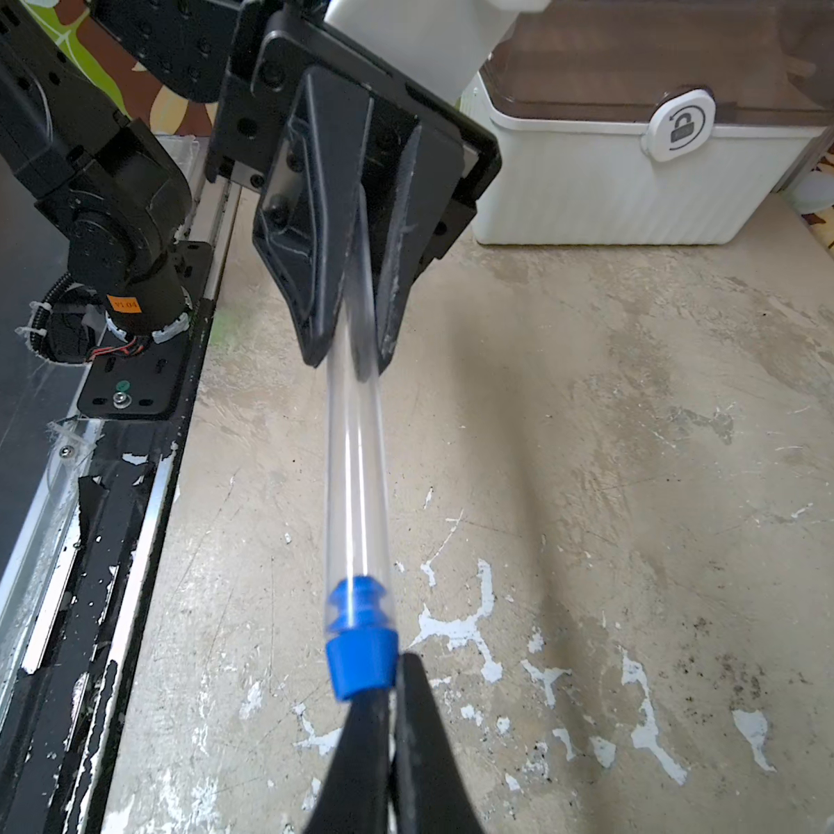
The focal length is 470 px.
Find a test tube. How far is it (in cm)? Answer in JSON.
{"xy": [358, 650], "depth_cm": 8.4}
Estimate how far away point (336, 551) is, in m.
0.094
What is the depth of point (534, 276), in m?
0.498
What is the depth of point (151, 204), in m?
0.321
